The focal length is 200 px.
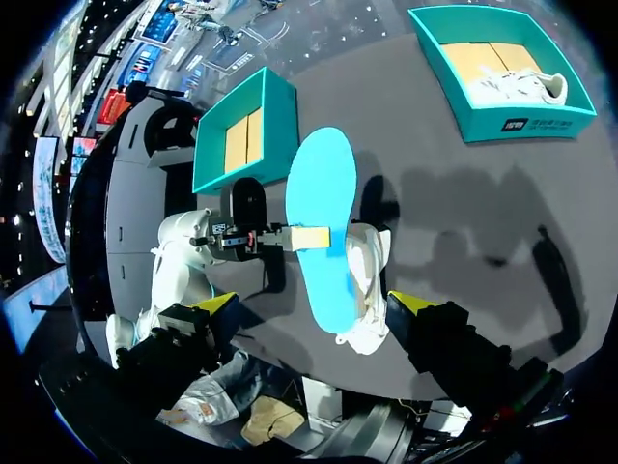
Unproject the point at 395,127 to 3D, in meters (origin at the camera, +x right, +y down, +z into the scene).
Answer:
(0.182, -0.213, 0.395)

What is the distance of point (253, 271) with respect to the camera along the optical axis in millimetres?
633

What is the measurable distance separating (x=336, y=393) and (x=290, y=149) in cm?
99.2

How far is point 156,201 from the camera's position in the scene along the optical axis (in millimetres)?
1969

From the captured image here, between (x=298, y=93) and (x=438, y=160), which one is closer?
(x=438, y=160)

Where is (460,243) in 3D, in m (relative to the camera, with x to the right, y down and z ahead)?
(0.283, 0.039, 0.322)

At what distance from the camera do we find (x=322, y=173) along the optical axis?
23.0 cm

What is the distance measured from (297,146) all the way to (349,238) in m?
0.33

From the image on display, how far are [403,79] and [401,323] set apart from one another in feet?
1.70

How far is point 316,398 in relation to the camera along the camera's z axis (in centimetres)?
74.1

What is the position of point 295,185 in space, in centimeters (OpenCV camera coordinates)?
(-2.1, -4.6, 24.4)

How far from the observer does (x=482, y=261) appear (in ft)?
0.96

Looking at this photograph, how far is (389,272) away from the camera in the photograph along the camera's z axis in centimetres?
40.2

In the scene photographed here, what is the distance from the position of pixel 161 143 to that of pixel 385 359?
298.5 centimetres

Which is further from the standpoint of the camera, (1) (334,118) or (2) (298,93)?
(2) (298,93)

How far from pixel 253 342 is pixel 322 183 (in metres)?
0.68

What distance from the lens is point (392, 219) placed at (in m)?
0.40

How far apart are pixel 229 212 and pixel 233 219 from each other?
1.2cm

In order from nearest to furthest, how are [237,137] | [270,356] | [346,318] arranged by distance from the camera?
[346,318]
[270,356]
[237,137]

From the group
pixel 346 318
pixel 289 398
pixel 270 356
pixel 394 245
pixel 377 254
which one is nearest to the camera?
pixel 346 318

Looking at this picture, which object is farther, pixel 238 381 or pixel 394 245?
pixel 238 381

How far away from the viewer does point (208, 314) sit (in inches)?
2.91

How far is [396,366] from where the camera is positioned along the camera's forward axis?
0.37 metres
